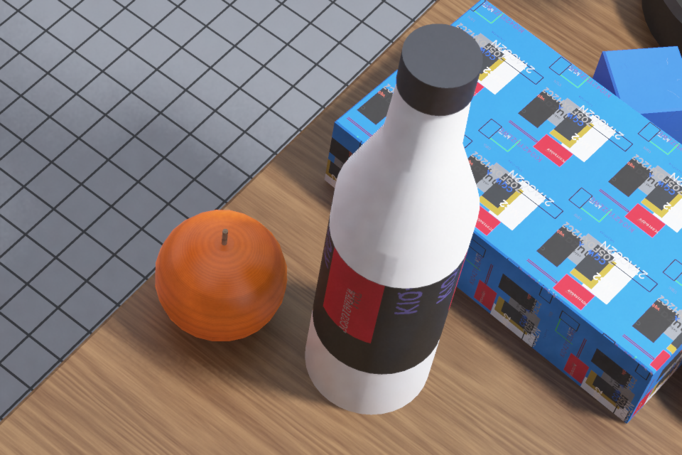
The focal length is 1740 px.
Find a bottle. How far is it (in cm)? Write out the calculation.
Location: (398, 233)
Endpoints: (332, 204), (473, 233)
Apparent span = √((473 - 332)² + (233 - 204)²) = 144 px
Actual span ≈ 5.8 cm
Distance = focal length · actual span / apparent span = 1740 · 5.8 / 144 = 70.1 cm
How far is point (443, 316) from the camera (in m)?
0.77
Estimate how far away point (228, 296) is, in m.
0.79
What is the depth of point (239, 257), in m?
0.79
